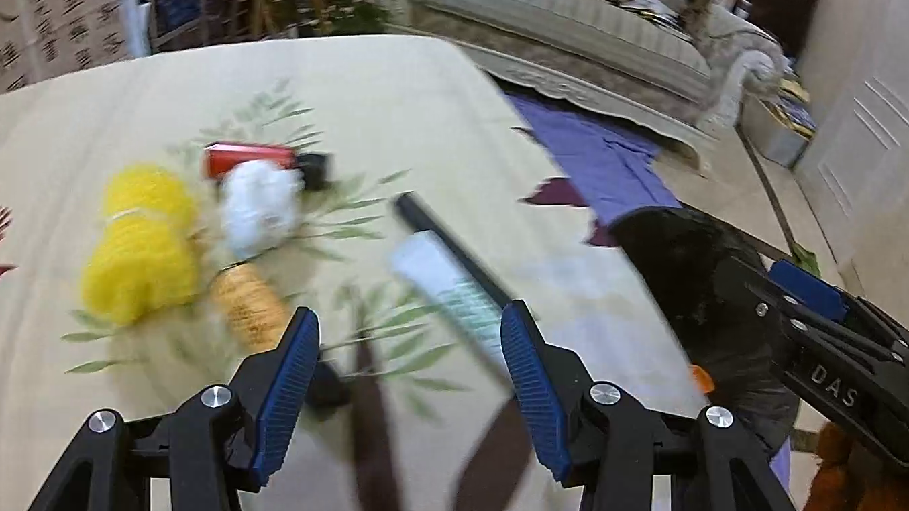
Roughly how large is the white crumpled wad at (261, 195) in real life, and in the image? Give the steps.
Real span ~ 4.4 cm
Edge pixels: (256, 255), (264, 160)
Span in the image = sqrt((264 - 256)**2 + (255 - 160)**2) = 95 px
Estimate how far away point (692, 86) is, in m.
1.278
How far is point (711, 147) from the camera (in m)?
1.403
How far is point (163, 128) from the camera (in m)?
0.255
